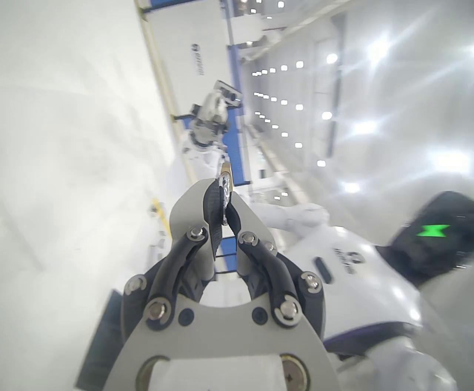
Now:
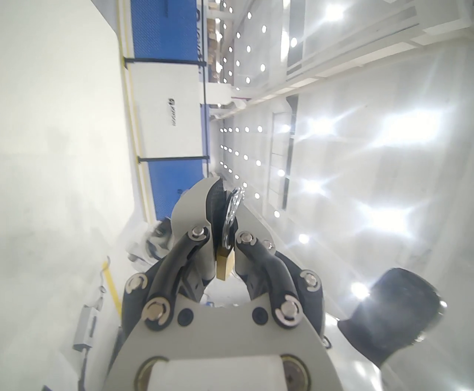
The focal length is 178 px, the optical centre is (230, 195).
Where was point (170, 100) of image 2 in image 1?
[194, 46]
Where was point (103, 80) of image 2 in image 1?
[122, 25]
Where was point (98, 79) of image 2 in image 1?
[118, 24]
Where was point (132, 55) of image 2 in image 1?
[149, 4]
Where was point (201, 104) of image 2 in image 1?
[228, 46]
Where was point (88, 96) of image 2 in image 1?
[112, 41]
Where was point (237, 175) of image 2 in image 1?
[275, 125]
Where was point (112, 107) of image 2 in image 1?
[136, 53]
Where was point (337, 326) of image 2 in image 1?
[371, 248]
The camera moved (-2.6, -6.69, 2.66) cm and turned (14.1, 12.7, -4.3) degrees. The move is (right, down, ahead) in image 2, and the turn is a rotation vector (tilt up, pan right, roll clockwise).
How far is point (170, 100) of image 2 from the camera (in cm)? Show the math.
Match in image 1: (194, 46)
Lens distortion: too large to triangulate
Estimated depth: about 272.1 cm
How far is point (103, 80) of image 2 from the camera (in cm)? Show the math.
Match in image 1: (122, 25)
Lens distortion: too large to triangulate
Estimated depth: about 43.4 cm
